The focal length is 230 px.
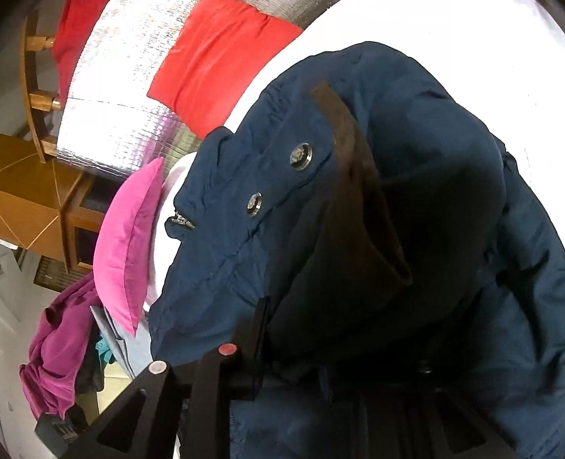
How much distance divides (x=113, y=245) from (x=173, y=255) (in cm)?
14.1

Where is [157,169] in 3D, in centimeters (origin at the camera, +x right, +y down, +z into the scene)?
(-25.1, -12.5, 40.9)

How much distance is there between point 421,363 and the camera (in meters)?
0.07

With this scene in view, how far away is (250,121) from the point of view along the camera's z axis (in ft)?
0.69

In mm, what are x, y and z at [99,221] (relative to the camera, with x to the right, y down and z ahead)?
(-714, -44, 699)

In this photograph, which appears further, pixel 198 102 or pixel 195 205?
pixel 198 102

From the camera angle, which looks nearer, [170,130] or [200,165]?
[200,165]

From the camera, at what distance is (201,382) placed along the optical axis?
0.06 metres

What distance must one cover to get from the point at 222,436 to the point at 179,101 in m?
0.70

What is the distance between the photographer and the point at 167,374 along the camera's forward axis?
61 mm

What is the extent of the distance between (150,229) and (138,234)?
0.155ft

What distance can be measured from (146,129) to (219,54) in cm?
43.9

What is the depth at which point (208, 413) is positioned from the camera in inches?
1.81

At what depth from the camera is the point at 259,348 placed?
0.265 ft

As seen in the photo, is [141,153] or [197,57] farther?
[141,153]

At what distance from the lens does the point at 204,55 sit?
436mm

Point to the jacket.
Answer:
[360, 206]

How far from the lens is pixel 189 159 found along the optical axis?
0.49 meters
